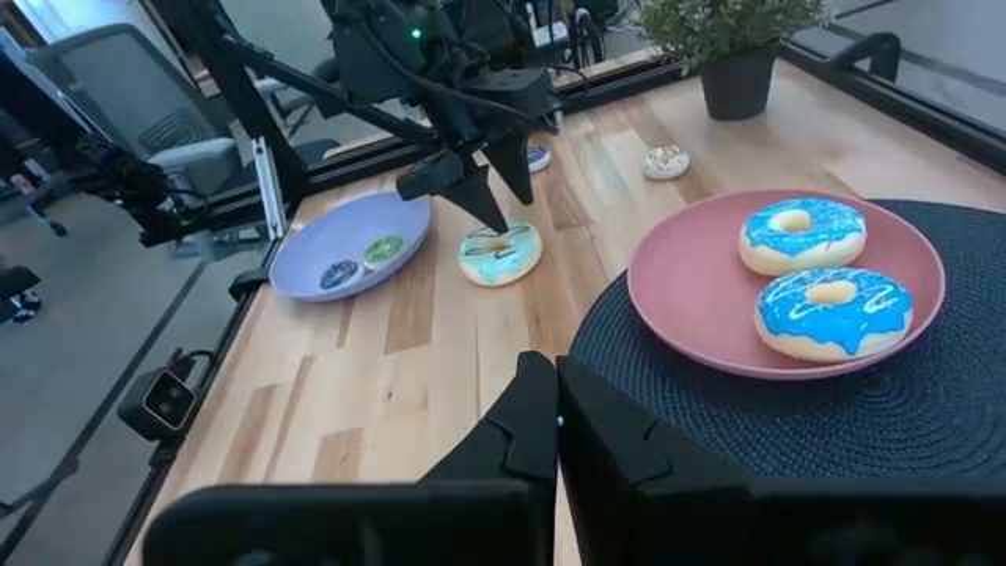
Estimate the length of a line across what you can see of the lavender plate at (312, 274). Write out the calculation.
Physical span: about 19.1 cm
Opposite edges: (273, 287), (429, 209)
Apparent span = sqrt((429 - 273)^2 + (287 - 209)^2) = 174 px
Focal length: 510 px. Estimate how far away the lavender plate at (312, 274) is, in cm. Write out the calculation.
Distance = focal length * physical span / apparent span = 510 * 19.1 / 174 = 56.0 cm
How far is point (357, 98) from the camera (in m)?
0.363
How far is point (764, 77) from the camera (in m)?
0.555
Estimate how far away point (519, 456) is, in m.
0.064
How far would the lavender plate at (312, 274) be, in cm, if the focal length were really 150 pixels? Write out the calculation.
Distance = focal length * physical span / apparent span = 150 * 19.1 / 174 = 16.5 cm
